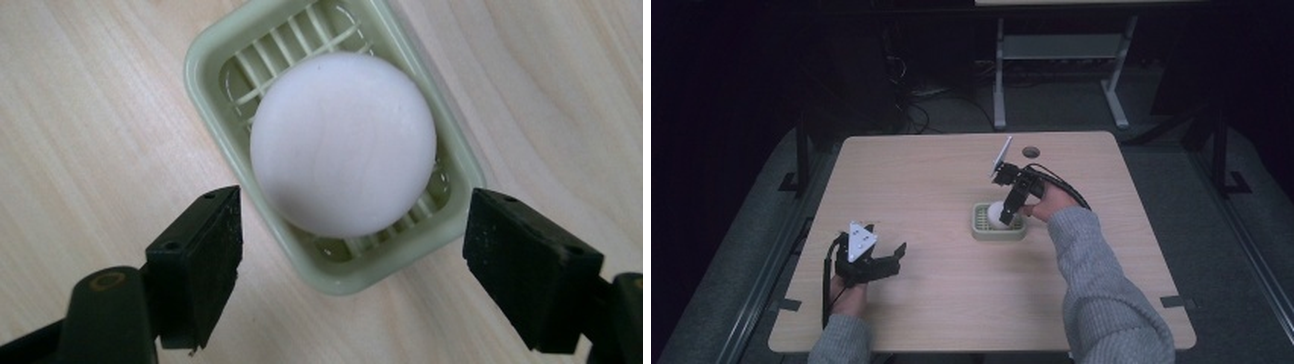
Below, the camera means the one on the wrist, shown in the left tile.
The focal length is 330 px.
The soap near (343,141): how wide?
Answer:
approximately 6.3 cm
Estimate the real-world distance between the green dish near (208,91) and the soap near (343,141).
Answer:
approximately 6.2 cm
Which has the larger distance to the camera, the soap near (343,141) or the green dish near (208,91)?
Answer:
the green dish
